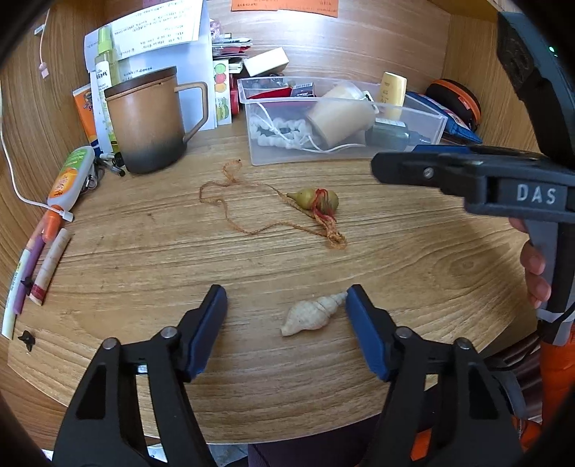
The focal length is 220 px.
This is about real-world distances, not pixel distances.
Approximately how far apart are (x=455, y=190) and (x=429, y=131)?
0.714ft

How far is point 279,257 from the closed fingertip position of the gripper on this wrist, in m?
0.025

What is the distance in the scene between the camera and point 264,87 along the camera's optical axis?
29.1cm

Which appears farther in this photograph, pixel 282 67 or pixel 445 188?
pixel 282 67

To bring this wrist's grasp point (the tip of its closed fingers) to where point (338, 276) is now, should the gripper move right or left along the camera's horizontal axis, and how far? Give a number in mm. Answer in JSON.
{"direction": "right", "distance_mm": 33}

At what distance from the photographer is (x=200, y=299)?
0.405ft

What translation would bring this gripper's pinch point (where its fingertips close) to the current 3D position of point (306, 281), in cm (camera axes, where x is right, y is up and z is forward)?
(1.2, 0.4, 0.5)

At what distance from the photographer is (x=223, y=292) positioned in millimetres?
113

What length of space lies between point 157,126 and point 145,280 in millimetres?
160

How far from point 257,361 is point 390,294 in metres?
0.092

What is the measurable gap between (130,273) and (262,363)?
0.371ft

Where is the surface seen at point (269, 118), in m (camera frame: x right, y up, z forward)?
(-0.017, 0.106, 0.186)

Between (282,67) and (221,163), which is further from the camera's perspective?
(282,67)

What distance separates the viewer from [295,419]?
0.260ft

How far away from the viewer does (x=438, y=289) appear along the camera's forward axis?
0.428 feet

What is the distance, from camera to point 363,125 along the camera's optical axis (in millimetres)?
209

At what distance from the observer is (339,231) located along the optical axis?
166mm

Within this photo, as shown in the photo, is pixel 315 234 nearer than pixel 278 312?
No

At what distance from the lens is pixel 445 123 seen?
0.211 meters

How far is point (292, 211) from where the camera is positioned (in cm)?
17.9

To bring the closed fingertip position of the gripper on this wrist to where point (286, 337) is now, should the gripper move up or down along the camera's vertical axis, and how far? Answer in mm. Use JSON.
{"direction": "down", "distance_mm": 22}

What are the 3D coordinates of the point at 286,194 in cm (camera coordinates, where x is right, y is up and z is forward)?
(-0.1, 3.2, 18.2)

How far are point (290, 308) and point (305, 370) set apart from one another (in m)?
0.037

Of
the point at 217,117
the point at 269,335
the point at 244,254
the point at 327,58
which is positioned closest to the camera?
the point at 269,335

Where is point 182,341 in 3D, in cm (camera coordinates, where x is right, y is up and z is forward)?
(-4.0, -4.1, 7.0)

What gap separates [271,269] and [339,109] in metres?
0.165

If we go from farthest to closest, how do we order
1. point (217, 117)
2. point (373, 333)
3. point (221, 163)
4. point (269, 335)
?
1. point (217, 117)
2. point (221, 163)
3. point (269, 335)
4. point (373, 333)
